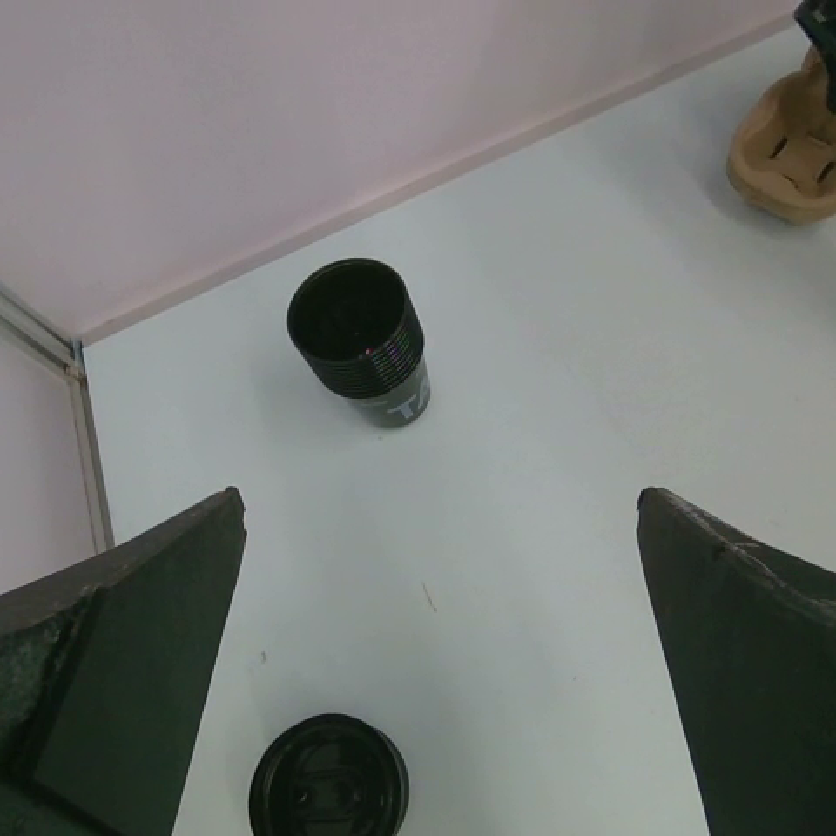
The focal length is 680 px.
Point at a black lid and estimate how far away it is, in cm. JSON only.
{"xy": [331, 775], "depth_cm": 42.5}
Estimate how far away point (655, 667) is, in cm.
48.2
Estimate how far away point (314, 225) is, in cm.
72.1
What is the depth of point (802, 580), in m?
0.091
